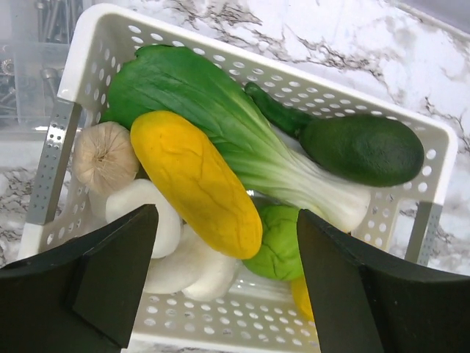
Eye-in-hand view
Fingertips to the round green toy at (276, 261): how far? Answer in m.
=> 0.098 m
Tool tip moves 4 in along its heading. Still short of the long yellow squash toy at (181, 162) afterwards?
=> No
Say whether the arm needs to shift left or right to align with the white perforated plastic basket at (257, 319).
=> Right
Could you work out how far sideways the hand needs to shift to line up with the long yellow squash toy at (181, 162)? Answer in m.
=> 0.027 m left
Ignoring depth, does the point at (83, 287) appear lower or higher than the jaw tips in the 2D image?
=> Lower
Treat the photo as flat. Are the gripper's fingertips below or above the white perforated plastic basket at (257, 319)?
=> Above
